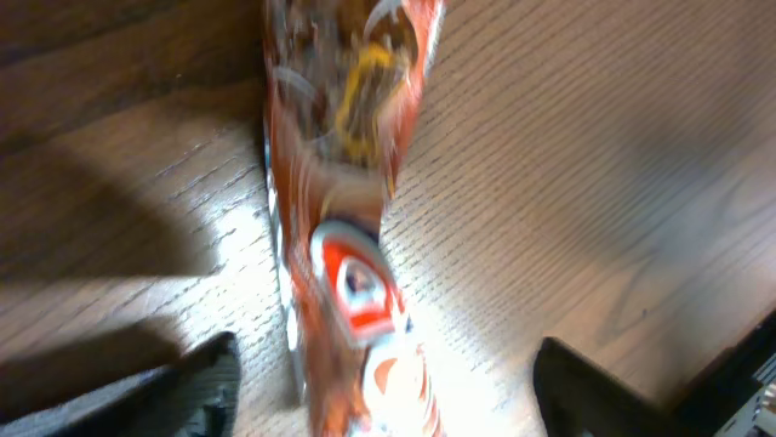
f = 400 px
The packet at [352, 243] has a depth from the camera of 0.09 meters.
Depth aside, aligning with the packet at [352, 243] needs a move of 0.01 meters to the left and 0.03 meters up.
